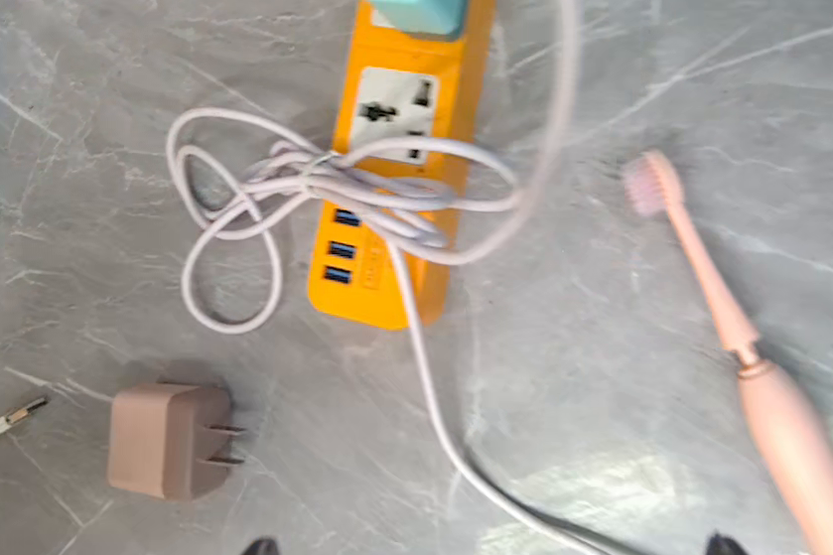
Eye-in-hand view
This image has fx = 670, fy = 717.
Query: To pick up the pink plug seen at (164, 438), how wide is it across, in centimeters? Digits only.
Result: 5.1
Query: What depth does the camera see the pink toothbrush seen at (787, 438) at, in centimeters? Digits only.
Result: 23.1
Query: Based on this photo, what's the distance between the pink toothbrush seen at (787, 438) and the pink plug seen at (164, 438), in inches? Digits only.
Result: 9.9
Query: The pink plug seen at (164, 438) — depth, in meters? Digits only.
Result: 0.287
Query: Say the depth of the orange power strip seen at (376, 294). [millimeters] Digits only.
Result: 264
